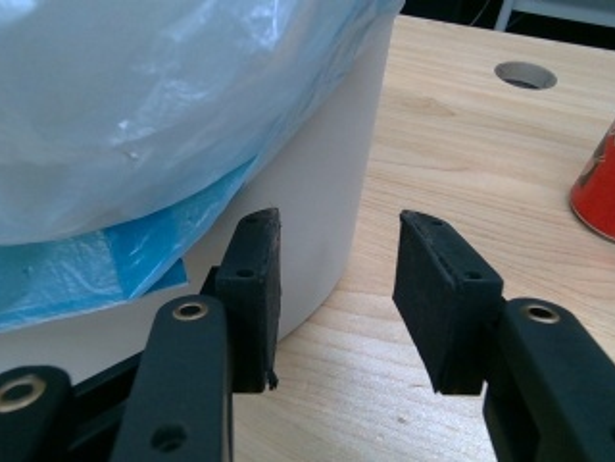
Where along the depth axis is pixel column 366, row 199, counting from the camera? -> Pixel column 366, row 199 sits about 243 millimeters away.
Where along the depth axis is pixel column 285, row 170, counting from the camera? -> Pixel column 285, row 170 sits about 112 millimeters away.
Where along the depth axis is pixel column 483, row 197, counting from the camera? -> Pixel column 483, row 197 sits about 246 millimeters away.
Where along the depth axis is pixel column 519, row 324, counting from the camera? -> Pixel column 519, row 324 sits about 69 millimeters away.
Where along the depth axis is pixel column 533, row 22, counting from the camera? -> Pixel column 533, row 22 sits about 1630 millimeters away.
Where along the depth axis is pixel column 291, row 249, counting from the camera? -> Pixel column 291, row 249 sits about 144 millimeters away.
